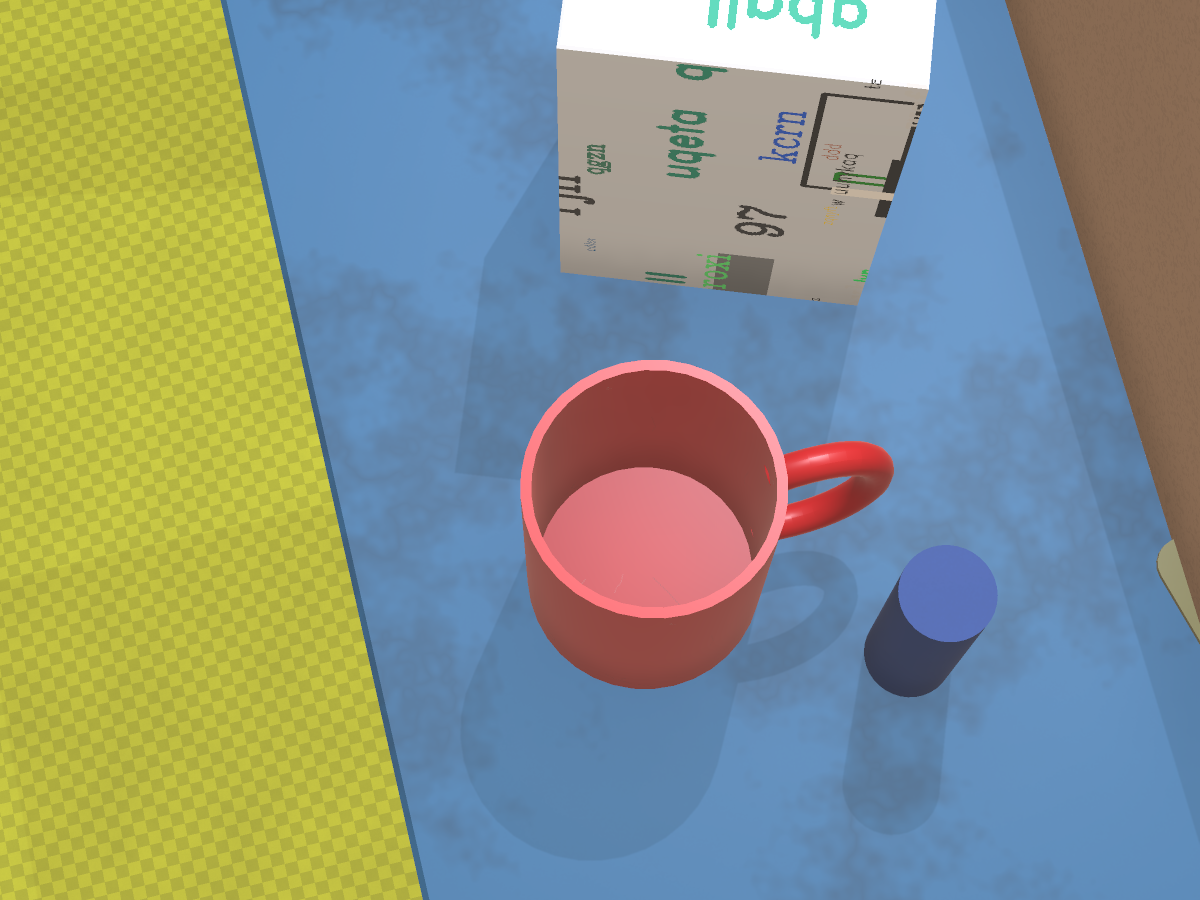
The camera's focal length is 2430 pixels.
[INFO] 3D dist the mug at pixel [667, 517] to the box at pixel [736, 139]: 140 mm
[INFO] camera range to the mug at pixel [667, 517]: 754 mm
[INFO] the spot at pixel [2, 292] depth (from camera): 1647 mm
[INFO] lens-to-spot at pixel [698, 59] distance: 621 mm
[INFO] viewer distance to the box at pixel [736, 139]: 664 mm
